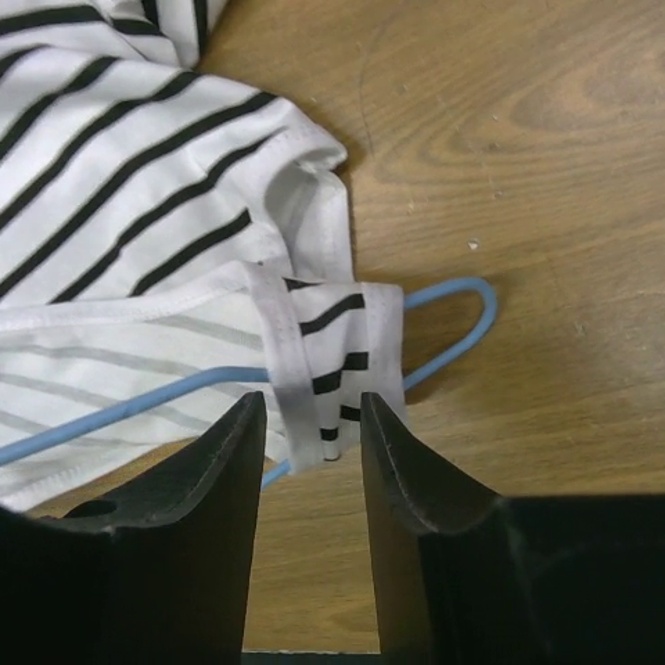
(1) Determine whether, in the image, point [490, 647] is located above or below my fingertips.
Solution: In the image, point [490, 647] is below the fingertips.
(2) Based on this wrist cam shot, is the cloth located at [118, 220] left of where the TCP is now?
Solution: Yes.
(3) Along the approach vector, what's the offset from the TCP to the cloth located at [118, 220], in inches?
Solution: 3.3 inches or so.
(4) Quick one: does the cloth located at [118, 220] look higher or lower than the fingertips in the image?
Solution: The cloth located at [118, 220] is higher in the image.
